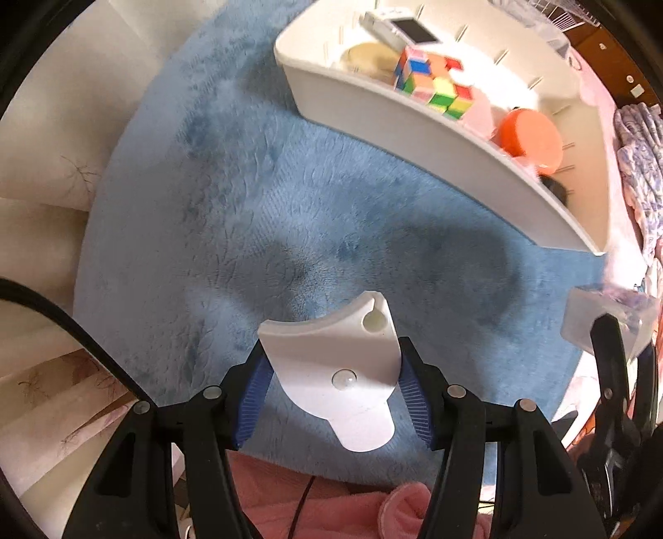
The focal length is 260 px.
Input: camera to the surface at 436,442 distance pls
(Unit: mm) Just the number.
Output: 60
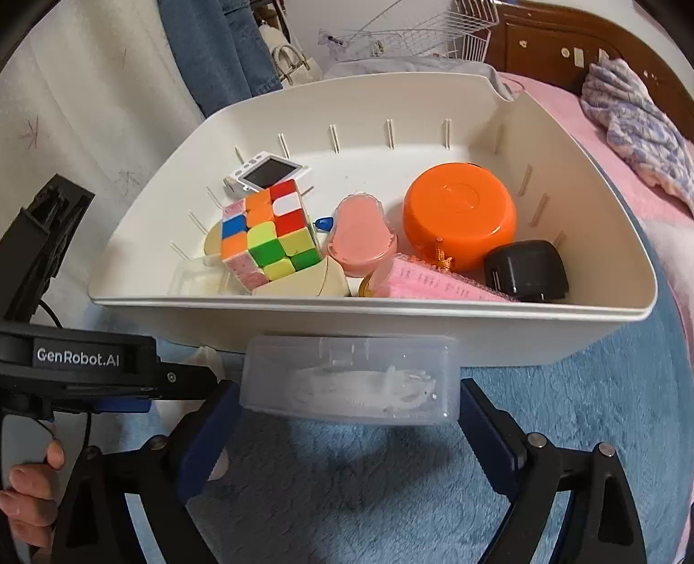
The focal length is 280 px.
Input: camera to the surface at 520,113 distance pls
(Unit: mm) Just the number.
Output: 177
